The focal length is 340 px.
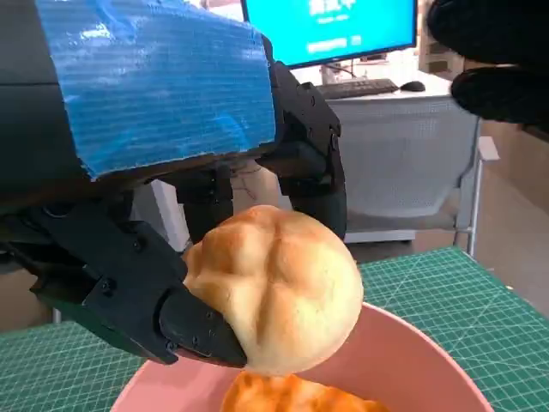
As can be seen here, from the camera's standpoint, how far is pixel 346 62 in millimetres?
1251

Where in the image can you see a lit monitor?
(330, 29)

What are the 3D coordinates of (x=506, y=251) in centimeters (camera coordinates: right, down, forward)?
(104.6, 19.6, 149.4)

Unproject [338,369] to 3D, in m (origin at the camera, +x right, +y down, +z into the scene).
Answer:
(0.048, 0.119, 0.246)

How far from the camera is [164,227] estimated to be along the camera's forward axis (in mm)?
1686

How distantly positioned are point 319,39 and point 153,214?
1081 millimetres

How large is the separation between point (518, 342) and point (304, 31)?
1.085m

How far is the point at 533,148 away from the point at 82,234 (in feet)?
9.436

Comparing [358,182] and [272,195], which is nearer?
[358,182]

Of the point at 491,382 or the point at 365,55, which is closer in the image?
the point at 491,382

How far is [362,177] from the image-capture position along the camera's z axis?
1.041 metres

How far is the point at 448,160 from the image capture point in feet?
3.124

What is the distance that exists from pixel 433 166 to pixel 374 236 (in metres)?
0.765

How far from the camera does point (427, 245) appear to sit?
1.633m

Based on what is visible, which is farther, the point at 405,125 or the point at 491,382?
the point at 405,125

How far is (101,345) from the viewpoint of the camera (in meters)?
0.352

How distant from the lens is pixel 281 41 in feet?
3.672

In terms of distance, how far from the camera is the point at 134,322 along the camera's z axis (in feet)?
0.266
